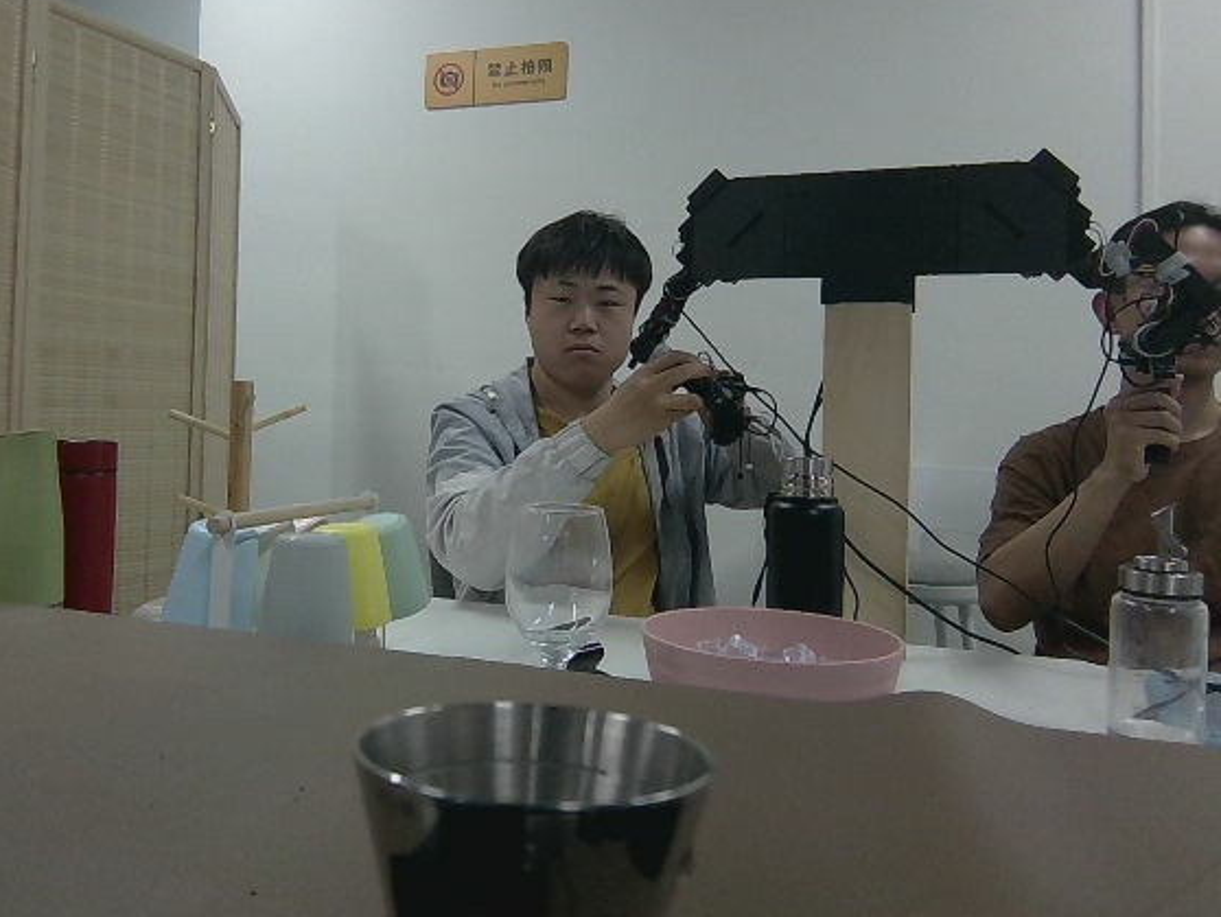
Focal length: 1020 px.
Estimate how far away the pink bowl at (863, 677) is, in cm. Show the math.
Real span ≈ 17.9 cm
Edges: (644, 639), (899, 665)
Span in pixels = √((899 - 644)² + (665 - 639)²) = 256 px
Distance from the camera = focal length · real span / span in pixels = 1020 · 17.9 / 256 = 71.3 cm
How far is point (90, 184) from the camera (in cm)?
178.8
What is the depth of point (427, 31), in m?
2.779
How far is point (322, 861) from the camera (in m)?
0.358
